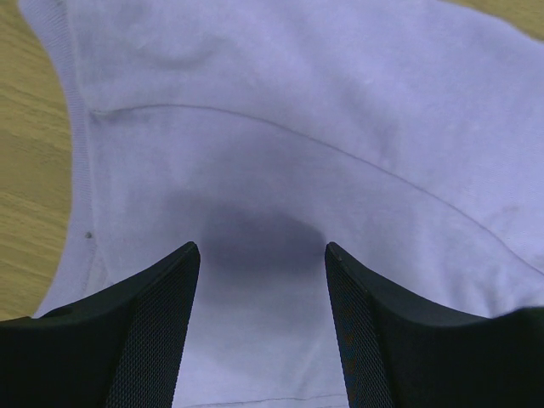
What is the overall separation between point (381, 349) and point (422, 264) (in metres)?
0.103

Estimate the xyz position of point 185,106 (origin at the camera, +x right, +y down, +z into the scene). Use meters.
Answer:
(-0.040, -0.046, 0.151)

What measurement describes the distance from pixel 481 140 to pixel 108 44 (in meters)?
0.172

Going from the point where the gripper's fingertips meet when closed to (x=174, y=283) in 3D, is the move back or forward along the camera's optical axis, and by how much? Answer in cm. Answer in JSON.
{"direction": "back", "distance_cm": 3.7}

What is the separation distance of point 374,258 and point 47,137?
0.168 metres

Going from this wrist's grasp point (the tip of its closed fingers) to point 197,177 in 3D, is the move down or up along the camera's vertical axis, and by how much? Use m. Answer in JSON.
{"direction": "up", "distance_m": 0.033}

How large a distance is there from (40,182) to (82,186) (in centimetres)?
2.1

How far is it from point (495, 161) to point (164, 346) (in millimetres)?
156

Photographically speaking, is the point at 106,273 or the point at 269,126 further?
the point at 106,273

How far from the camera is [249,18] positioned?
0.141 m

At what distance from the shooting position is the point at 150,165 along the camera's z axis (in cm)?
15.8

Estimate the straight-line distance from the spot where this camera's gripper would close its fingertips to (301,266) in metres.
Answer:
0.027

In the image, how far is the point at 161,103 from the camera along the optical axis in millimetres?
151

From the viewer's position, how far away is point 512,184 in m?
0.151

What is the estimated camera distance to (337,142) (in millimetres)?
151

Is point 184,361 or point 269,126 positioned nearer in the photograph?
point 269,126

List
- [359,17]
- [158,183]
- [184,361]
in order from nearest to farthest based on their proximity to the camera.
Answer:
[359,17], [158,183], [184,361]

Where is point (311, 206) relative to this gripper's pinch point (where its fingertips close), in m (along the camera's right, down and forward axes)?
(0.024, -0.019, 0.009)

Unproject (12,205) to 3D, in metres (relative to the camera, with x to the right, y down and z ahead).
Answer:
(-0.132, -0.001, 0.166)

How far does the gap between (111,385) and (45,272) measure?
13.3 centimetres

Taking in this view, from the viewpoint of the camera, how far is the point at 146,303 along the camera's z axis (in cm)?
8.9

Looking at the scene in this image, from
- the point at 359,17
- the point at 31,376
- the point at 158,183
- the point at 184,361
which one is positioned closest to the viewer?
the point at 31,376

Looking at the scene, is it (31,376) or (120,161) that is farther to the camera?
(120,161)

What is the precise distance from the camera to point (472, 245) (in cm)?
15.8

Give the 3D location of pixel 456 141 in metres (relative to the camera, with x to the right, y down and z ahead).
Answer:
(0.082, -0.030, 0.149)

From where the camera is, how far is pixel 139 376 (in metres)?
0.084

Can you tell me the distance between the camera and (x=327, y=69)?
14.4cm
